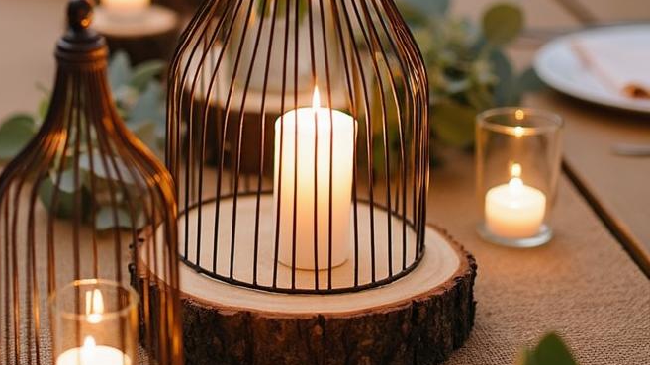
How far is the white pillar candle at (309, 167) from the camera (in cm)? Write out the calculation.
Endpoints: (316, 86), (311, 272)
True size: about 12.8 cm
Size in pixels = sqrt((316 - 311)^2 + (272 - 86)^2) = 186 px
Focal length: about 1570 px
Distance = focal length * true size / size in pixels = 1570 * 12.8 / 186 = 108.0 cm
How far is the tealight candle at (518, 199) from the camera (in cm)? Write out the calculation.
Endpoints: (515, 163), (515, 242)
True size: about 6.5 cm
Size in pixels = 242 - 163 = 79 px
Distance = focal length * true size / size in pixels = 1570 * 6.5 / 79 = 129.2 cm
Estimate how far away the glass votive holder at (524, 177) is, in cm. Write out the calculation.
Endpoints: (518, 107), (518, 248)
True size: about 11.6 cm
Size in pixels = 248 - 107 = 141 px
Distance = focal length * true size / size in pixels = 1570 * 11.6 / 141 = 129.2 cm
